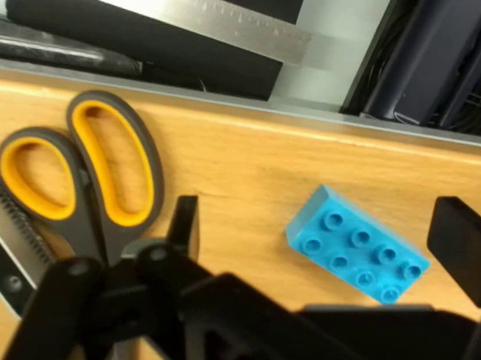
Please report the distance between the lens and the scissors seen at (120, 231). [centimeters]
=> 21.8 centimeters.
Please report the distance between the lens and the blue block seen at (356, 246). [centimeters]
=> 21.1 centimeters.
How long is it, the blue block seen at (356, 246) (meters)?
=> 0.071 meters.
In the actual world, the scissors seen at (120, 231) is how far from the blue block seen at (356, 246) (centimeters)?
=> 11.9 centimeters.
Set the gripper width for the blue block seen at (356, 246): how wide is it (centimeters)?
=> 3.5 centimeters.
